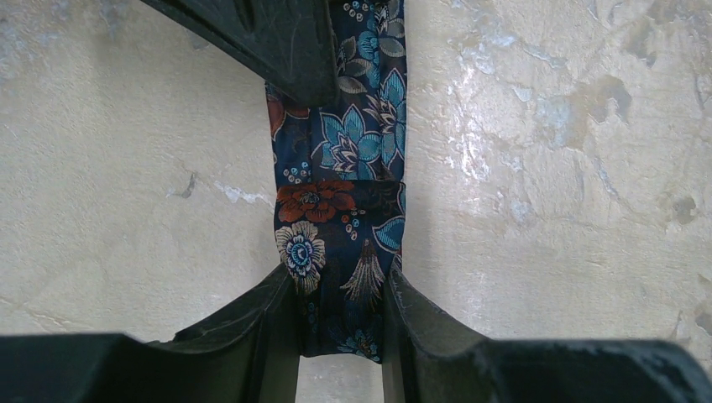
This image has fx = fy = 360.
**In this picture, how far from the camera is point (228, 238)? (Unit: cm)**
~16.3 cm.

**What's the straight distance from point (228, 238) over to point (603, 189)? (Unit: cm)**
~17.6 cm.

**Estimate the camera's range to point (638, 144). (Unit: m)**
~0.170 m.

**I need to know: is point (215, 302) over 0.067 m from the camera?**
Yes.

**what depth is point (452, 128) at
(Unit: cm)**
~16.6 cm.

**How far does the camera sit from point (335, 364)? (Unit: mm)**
~168 mm.

